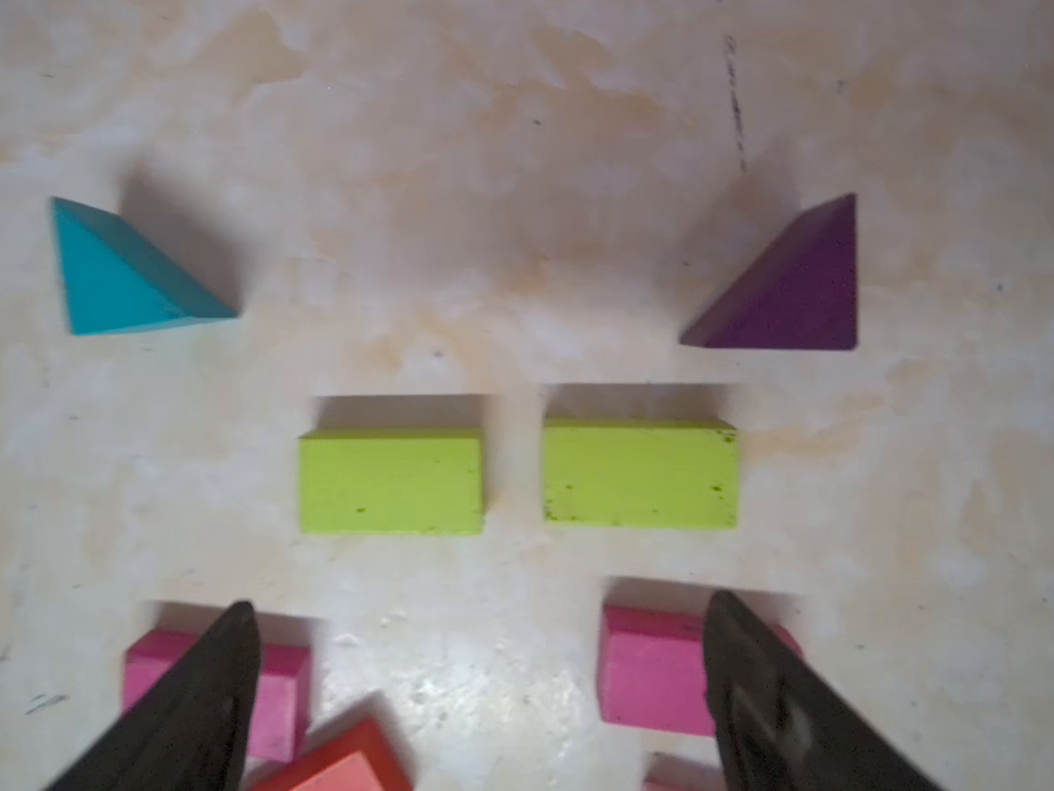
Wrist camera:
the outer lime block at x=640, y=475 length estimate (mm) ... 60
the magenta blocks at x=650, y=664 z distance from camera (mm) ... 170
depth at the teal wedge at x=125, y=274 (mm) ... 168
the inner lime block at x=392, y=482 real-world length (mm) ... 60
